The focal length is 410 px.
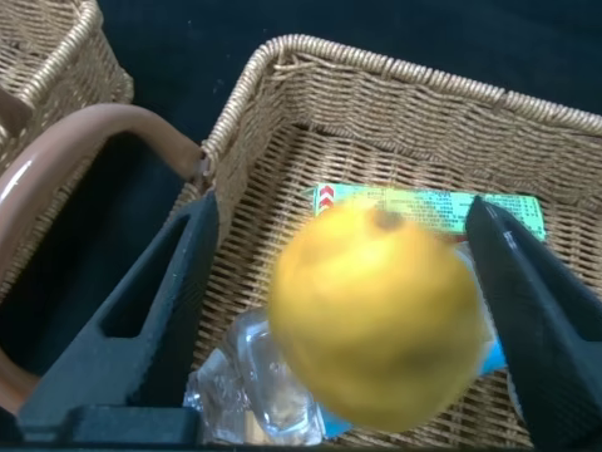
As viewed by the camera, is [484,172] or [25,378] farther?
[484,172]

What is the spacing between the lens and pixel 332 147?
0.881 ft

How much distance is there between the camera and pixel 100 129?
0.435ft

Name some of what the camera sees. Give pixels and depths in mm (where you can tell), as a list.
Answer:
- green packet (427,206): 225 mm
- yellow fruit (376,313)
- clear bottle (241,376)

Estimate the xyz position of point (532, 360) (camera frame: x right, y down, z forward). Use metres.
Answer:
(0.050, 0.029, 0.086)

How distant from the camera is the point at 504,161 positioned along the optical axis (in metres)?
0.245

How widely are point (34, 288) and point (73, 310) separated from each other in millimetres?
27

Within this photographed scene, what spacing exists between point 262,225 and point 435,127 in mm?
118

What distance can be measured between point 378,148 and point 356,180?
28 millimetres

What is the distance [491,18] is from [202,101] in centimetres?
24.1

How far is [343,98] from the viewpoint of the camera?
24.4cm

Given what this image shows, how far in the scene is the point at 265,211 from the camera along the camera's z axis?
24.7 cm

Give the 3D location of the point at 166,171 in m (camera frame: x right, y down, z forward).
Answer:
(-0.086, -0.035, 0.263)

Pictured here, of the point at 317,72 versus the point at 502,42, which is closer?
the point at 317,72

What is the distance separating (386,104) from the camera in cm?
23.8

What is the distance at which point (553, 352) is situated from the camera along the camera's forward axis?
79 millimetres

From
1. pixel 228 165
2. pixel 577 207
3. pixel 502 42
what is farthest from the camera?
pixel 502 42

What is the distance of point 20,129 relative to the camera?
0.643 ft
